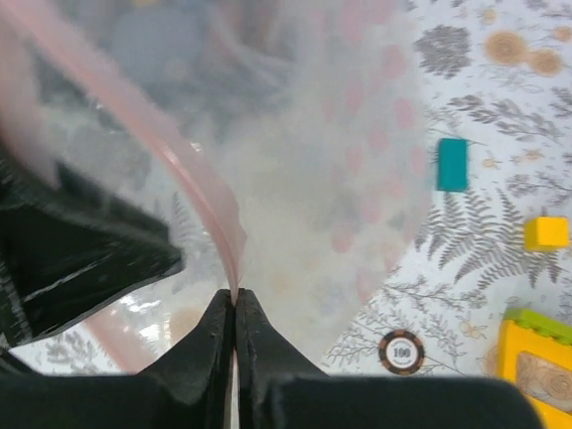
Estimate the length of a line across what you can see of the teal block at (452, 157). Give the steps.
True size ≈ 5.2 cm
Edge pixels: (452, 138), (452, 191)
Size in pixels = 191 - 138 = 53 px
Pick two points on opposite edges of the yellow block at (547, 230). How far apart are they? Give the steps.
True size ≈ 3.1 cm
Edge pixels: (547, 216), (547, 251)
Size in pixels = 251 - 216 = 35 px
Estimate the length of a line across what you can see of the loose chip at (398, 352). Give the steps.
True size ≈ 3.9 cm
Edge pixels: (379, 352), (424, 352)
Size in pixels = 424 - 379 = 45 px
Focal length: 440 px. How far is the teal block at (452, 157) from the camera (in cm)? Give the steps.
Depth = focal length × true size / size in pixels = 440 × 5.2 / 53 = 43.2 cm
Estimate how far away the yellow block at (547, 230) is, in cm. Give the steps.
Depth = focal length × true size / size in pixels = 440 × 3.1 / 35 = 39.0 cm
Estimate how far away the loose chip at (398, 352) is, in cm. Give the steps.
Depth = focal length × true size / size in pixels = 440 × 3.9 / 45 = 38.1 cm
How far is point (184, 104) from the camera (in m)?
0.450
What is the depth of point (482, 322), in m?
0.388
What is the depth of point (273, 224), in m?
0.431
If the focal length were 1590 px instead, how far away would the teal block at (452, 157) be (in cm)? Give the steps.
Depth = focal length × true size / size in pixels = 1590 × 5.2 / 53 = 156.0 cm
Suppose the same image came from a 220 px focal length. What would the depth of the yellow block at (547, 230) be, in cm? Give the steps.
Depth = focal length × true size / size in pixels = 220 × 3.1 / 35 = 19.5 cm
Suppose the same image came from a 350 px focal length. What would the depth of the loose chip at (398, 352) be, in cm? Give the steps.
Depth = focal length × true size / size in pixels = 350 × 3.9 / 45 = 30.3 cm
